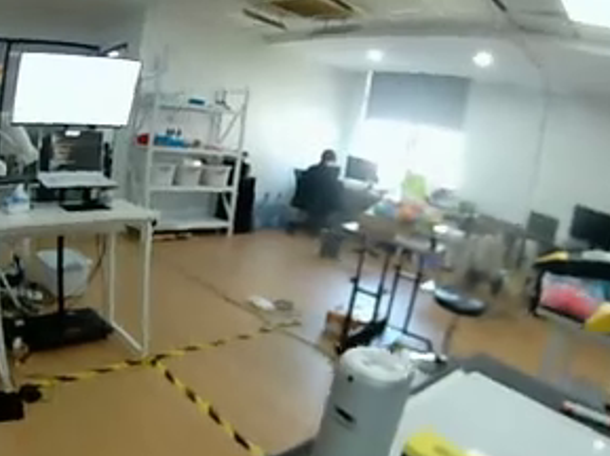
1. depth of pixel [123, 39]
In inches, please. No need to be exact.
181 inches from the camera.
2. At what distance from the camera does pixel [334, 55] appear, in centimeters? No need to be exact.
Around 539 centimeters.
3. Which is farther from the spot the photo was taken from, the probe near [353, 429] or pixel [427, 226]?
Pixel [427, 226] is farther.
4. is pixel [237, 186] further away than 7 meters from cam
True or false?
False
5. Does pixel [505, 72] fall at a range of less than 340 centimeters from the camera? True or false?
False
